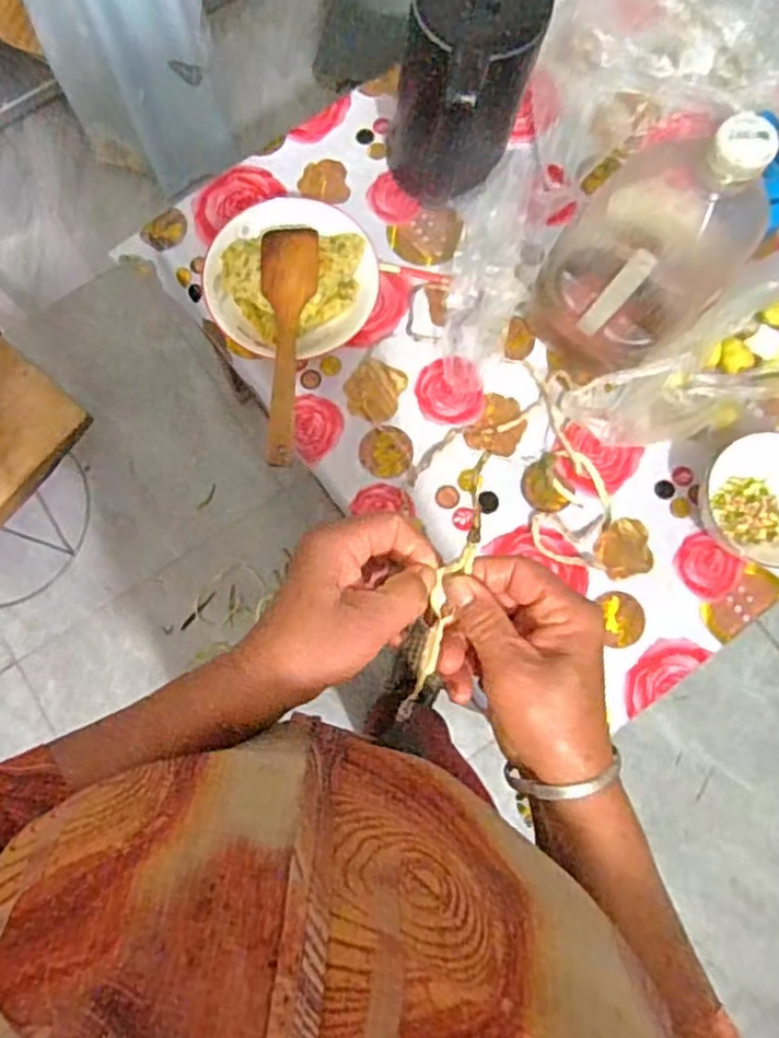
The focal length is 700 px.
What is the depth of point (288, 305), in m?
0.770
